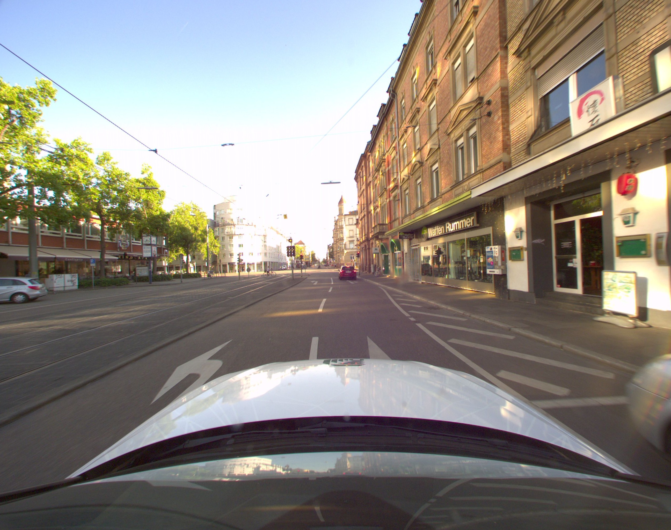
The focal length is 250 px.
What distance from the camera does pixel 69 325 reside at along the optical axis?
7.06m

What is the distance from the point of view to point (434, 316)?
719 centimetres

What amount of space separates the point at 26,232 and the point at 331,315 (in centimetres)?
3253

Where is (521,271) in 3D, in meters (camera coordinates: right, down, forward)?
(6.06, 0.28, 8.39)

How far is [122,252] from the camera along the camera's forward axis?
33.6 m

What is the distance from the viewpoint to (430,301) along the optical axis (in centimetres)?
963

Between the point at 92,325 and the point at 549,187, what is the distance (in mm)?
13416

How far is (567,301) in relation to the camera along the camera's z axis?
23.1 ft

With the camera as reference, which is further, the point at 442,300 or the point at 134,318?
the point at 442,300

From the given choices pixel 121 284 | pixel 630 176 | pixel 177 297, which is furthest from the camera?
pixel 121 284

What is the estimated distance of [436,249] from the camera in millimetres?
18135

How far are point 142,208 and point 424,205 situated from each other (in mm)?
36005

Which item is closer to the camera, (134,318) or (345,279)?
(134,318)

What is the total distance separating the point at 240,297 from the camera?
12.0 meters

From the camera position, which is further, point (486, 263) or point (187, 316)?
point (486, 263)

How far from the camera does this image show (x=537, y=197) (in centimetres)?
761

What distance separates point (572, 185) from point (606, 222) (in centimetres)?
132

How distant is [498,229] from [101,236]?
40.9 metres

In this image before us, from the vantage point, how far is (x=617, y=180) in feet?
17.5

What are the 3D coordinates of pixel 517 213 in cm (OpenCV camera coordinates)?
(596, -166, 845)

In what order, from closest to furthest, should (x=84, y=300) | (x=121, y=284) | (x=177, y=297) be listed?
(x=177, y=297) → (x=84, y=300) → (x=121, y=284)

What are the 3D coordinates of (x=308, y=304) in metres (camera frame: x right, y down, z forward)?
(-1.24, 1.60, 9.84)

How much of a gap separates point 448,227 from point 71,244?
37150mm
